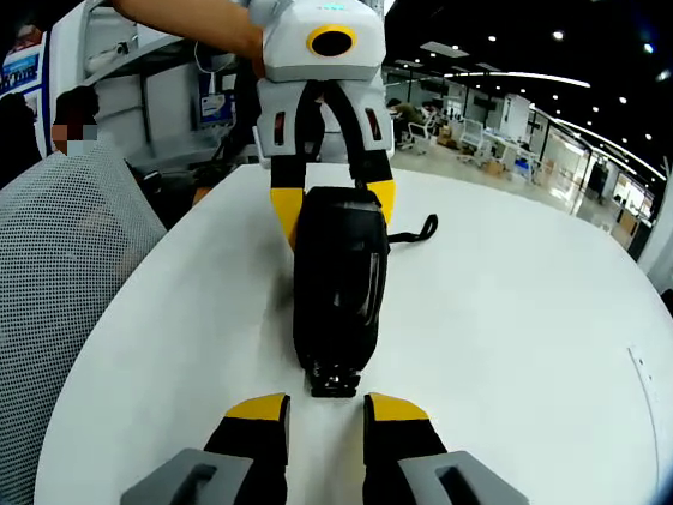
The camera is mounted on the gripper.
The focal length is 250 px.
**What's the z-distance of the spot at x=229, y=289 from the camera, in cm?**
Roughly 18.9 cm.

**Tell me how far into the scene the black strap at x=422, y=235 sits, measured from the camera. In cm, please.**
Roughly 26.2 cm.

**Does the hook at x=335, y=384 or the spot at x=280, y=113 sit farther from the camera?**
The spot at x=280, y=113.

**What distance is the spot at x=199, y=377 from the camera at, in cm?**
Roughly 12.2 cm.

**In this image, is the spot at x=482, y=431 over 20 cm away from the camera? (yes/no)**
No.

